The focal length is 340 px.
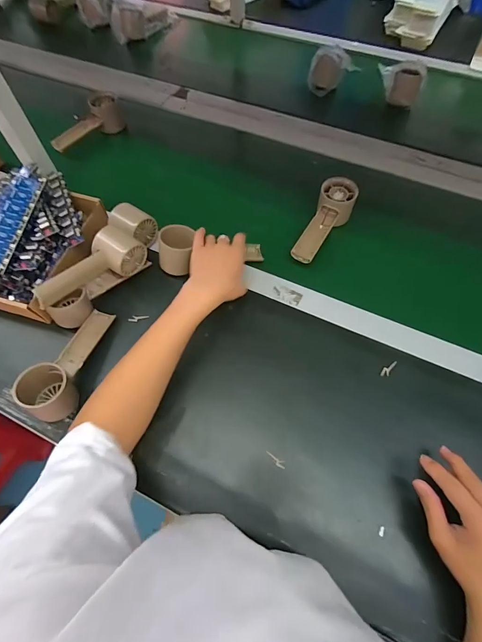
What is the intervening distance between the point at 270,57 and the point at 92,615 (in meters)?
1.26

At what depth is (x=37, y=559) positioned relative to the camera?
0.620 ft

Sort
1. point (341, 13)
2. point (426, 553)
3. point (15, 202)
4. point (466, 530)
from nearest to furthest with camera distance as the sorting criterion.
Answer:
1. point (466, 530)
2. point (426, 553)
3. point (15, 202)
4. point (341, 13)

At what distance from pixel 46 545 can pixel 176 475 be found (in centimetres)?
20.4

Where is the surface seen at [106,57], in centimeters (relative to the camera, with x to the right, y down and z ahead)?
(-38.6, -75.8, 97.7)

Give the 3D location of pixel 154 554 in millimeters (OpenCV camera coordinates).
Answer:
(-57, 154, 221)

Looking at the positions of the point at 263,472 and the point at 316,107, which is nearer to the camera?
the point at 263,472

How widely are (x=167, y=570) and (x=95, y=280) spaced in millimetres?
390

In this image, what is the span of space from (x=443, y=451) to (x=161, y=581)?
32.5 cm

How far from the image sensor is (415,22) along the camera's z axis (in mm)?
795

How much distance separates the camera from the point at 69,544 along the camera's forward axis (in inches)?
8.17

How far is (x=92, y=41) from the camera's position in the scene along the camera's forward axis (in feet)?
3.12

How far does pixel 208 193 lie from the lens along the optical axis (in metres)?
0.74

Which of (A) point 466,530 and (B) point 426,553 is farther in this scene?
(B) point 426,553

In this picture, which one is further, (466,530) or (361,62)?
(361,62)

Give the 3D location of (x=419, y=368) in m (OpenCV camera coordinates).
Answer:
(0.234, 0.063, 0.437)

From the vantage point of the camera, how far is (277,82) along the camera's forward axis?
1039mm

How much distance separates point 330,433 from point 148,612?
0.976 ft

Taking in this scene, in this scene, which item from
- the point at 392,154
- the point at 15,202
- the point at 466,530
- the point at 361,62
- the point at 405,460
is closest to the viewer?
the point at 466,530

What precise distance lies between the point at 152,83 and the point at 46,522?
0.86 metres

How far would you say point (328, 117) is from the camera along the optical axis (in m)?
0.89

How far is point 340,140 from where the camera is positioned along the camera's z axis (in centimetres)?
68.5

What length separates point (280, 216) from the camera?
759 mm
